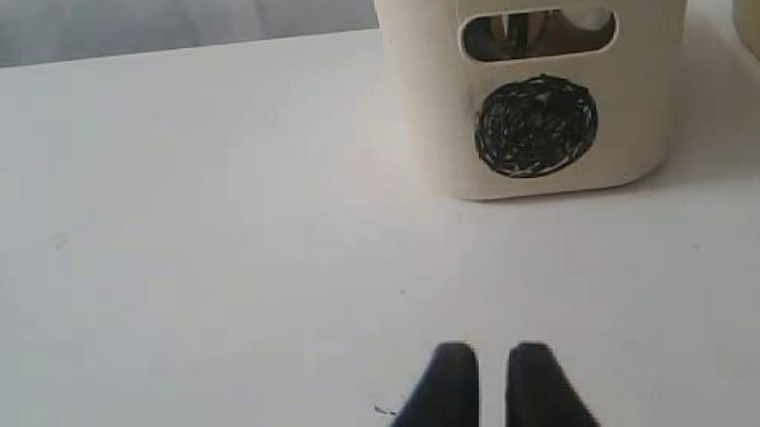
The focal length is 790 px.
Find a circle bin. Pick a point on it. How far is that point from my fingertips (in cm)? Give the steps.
Where the fingertips would meet: at (491, 399), depth ≈ 12.0 cm
Circle bin: at (420, 82), depth ≈ 40.8 cm
Ahead = object depth - fingertip depth = 40.8 - 12.0 = 28.8 cm
Right of the fingertips ≈ -3.3 cm
Down from the fingertips ≈ -8.7 cm
Straight-line distance = √(ahead² + right² + down²) = √(28.8² + (-3.3)² + (-8.7)²) = 30.3 cm
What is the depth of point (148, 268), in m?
0.456
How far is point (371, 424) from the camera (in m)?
0.349
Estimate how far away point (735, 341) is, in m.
0.368
